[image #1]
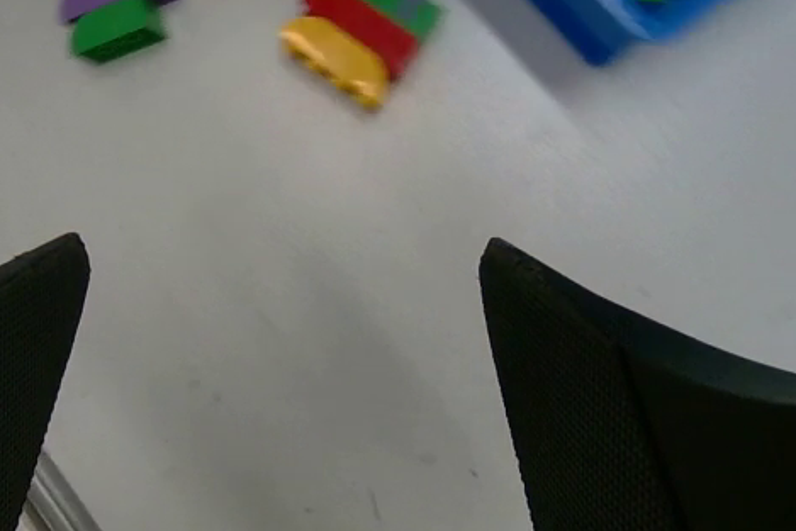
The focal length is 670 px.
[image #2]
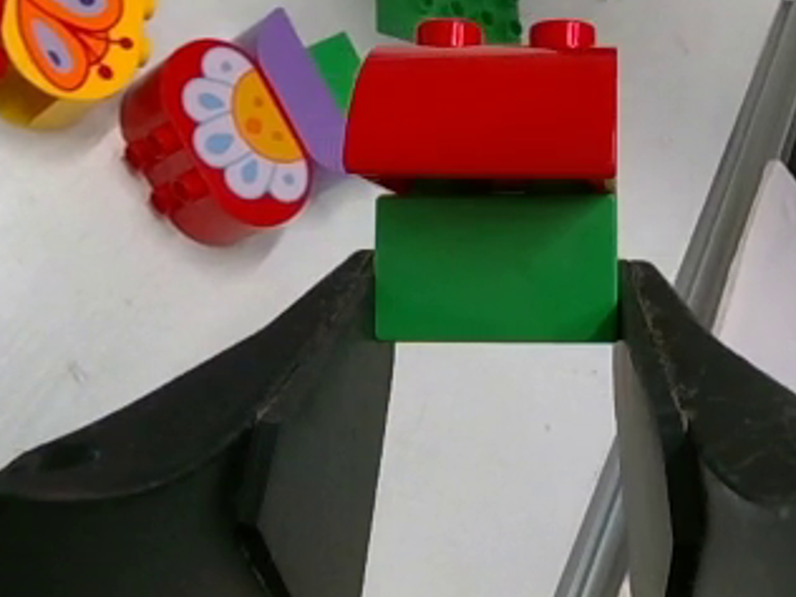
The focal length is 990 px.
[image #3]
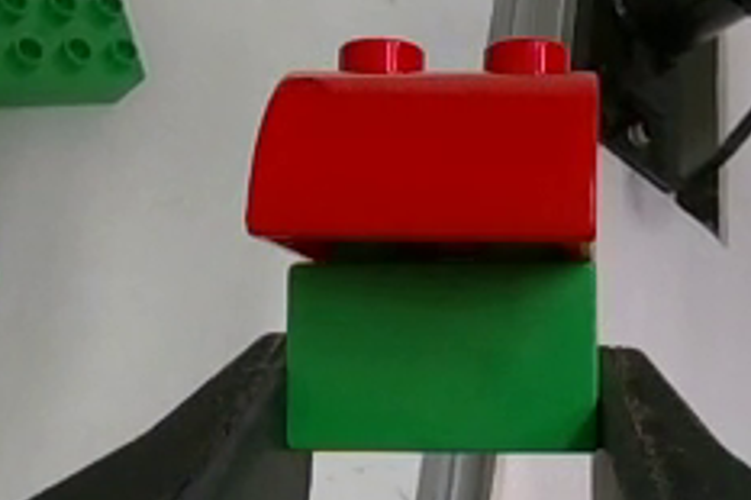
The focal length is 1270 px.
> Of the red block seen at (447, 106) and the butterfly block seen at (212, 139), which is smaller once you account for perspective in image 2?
the red block
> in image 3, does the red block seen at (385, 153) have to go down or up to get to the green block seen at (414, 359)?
down
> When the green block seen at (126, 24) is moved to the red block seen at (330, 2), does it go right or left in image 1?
right
